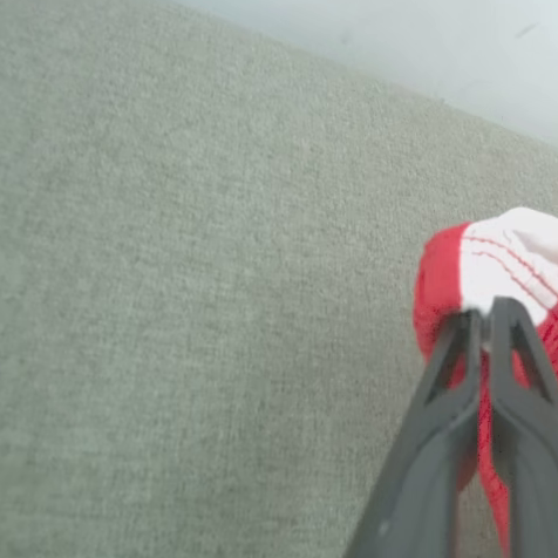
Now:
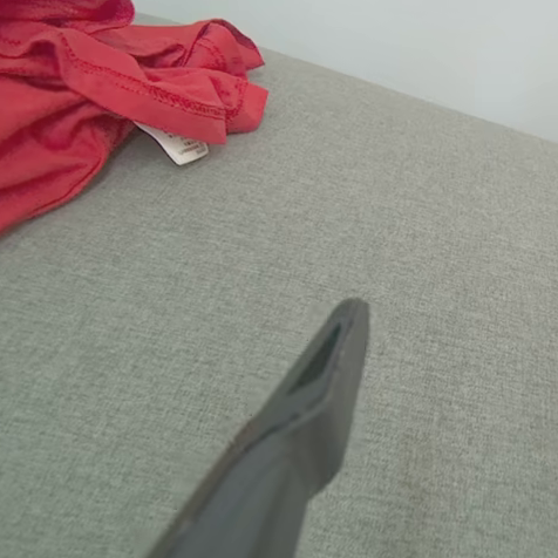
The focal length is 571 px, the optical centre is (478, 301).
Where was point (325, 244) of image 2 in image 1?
out of view
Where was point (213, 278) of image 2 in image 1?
out of view
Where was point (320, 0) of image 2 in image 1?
out of view
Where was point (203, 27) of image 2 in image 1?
out of view
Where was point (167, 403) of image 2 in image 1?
out of view
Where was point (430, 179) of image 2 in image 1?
out of view
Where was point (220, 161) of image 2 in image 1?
out of view
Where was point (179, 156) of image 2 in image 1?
out of view
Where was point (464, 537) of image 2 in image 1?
out of view
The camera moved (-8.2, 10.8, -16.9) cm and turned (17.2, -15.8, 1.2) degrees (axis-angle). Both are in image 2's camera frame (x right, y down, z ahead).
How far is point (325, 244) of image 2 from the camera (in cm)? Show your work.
In image 1: out of view, so can't triangulate
Depth by eye ≈ 26.2 cm
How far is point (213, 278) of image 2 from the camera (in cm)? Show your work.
In image 1: out of view, so can't triangulate
Depth by eye ≈ 23.1 cm
